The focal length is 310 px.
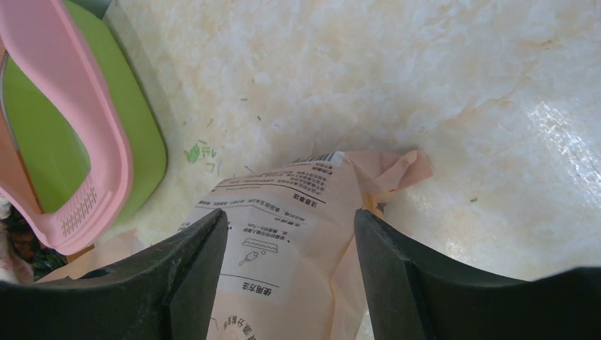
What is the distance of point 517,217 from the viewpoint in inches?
9.53

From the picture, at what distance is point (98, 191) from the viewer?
1.266ft

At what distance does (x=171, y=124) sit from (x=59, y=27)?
0.586 feet

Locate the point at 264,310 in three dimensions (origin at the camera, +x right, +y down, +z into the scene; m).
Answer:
(-0.020, 0.074, 0.162)

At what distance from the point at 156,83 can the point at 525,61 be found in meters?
0.444

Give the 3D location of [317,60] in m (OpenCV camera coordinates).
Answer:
(0.017, -0.115, 0.316)

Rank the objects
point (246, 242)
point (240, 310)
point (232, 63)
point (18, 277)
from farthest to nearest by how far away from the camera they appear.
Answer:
point (18, 277), point (232, 63), point (246, 242), point (240, 310)

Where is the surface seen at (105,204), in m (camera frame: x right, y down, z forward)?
(-0.249, 0.041, 0.386)

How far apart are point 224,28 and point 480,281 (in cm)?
39.2

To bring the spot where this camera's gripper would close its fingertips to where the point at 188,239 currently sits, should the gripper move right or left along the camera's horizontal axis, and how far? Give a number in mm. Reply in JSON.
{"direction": "left", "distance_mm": 33}

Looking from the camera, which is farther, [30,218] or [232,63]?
[30,218]

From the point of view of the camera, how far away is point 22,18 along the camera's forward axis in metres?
0.368

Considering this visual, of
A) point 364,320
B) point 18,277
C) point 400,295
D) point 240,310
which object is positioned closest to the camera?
point 400,295

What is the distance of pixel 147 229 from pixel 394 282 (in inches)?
19.57

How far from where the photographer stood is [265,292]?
0.551ft

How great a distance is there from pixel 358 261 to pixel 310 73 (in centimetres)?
20.1

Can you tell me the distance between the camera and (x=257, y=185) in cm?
22.6

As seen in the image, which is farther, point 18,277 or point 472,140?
point 18,277

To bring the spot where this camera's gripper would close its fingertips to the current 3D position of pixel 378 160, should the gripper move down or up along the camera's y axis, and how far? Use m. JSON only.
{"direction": "up", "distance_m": 0.031}

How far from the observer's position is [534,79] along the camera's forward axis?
0.228m

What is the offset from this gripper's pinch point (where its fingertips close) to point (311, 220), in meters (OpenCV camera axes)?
(0.011, 0.011, 0.053)

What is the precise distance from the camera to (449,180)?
26.5 cm

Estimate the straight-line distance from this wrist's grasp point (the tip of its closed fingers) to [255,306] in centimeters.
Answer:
5.7

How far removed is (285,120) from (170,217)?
0.254 meters

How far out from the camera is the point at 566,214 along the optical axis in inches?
8.91

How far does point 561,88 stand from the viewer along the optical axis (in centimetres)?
22.0

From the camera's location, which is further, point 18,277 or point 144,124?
point 18,277
